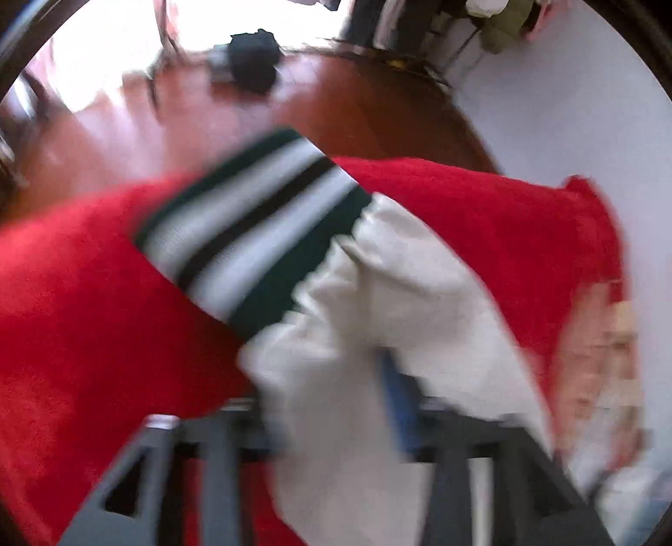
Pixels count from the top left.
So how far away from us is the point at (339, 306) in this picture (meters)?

About 0.110 meters.

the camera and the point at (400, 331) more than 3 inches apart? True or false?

True.

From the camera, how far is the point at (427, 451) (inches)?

About 2.3 inches.

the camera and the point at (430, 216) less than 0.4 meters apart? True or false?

True.

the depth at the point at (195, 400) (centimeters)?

About 9.6 centimeters.

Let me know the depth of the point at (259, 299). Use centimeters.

About 10.5 centimeters.

